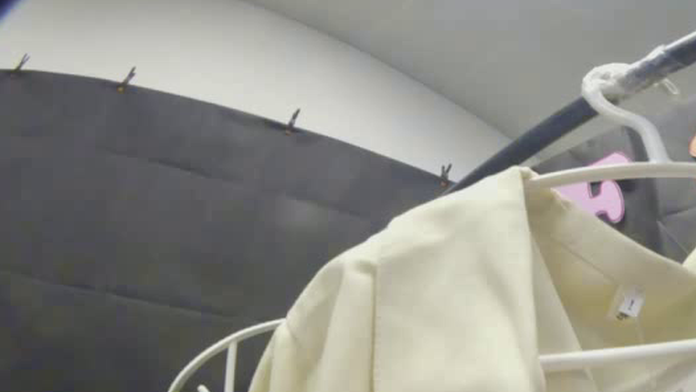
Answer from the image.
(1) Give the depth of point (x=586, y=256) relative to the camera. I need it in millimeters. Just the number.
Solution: 161
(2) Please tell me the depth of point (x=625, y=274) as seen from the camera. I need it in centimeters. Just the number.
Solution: 15.4
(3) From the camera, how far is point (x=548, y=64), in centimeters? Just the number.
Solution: 191.4
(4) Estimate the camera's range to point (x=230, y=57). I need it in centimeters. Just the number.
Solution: 164.1
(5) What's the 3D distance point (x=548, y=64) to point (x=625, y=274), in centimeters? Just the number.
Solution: 211.2
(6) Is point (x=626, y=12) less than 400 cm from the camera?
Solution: Yep.
